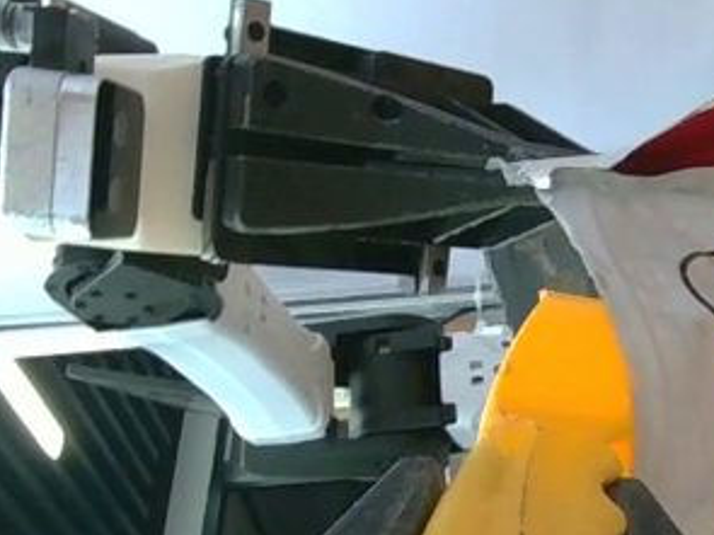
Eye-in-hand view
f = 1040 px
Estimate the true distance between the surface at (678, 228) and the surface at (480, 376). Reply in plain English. They're about 43.5 centimetres apart.
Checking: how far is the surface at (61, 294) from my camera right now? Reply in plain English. 46.3 centimetres, roughly.
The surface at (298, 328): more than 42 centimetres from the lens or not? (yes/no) Yes
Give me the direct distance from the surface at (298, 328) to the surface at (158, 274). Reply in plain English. approx 16.3 centimetres
